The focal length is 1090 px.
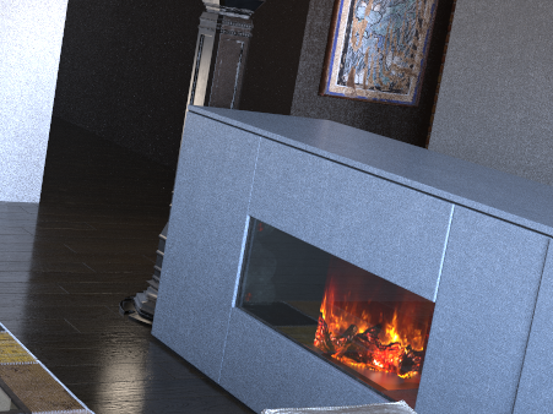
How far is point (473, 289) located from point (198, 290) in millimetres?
1273

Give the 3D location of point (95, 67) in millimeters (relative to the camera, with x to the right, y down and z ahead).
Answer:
(-1493, -1145, 8897)

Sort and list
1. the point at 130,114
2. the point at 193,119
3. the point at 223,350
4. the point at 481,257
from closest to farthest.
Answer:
the point at 481,257 < the point at 223,350 < the point at 193,119 < the point at 130,114

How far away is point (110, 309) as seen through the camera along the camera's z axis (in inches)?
162

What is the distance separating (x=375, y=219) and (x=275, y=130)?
632 mm

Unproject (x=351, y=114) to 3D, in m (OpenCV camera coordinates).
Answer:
(0.47, -0.58, 6.79)

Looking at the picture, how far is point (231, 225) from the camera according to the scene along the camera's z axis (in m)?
3.45

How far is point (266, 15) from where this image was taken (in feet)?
22.3

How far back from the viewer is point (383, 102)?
683cm

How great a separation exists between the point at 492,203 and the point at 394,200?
308mm

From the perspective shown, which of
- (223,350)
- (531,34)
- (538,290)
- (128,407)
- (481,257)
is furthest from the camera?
(531,34)

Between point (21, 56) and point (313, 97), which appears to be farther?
point (313, 97)

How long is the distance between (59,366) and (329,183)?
108 cm

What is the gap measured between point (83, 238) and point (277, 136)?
217 cm

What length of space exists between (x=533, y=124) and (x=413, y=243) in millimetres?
2946

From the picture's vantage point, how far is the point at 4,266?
445cm

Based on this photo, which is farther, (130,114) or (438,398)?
(130,114)

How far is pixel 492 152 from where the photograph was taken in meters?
5.70

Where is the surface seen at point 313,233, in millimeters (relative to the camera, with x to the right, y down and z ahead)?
(104, 74, 3083)

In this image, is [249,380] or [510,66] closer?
[249,380]

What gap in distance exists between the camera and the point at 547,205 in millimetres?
2720

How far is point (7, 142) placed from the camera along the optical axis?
563 cm

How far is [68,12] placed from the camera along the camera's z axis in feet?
30.9
